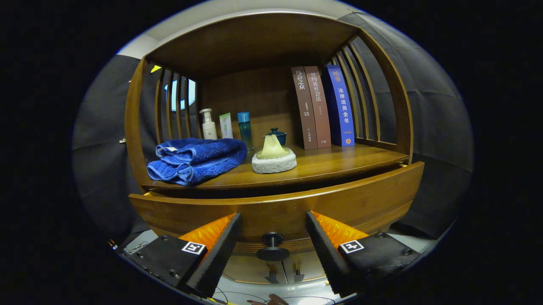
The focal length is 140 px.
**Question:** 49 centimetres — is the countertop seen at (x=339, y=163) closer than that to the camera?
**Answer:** Yes

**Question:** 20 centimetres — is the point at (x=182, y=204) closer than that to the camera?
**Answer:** Yes

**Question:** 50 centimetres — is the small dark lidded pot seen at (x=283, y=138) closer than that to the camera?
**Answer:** Yes

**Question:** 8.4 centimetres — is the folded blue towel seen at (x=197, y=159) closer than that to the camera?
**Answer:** No

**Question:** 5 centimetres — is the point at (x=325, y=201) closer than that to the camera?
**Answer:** No

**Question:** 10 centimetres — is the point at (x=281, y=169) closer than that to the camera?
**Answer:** No

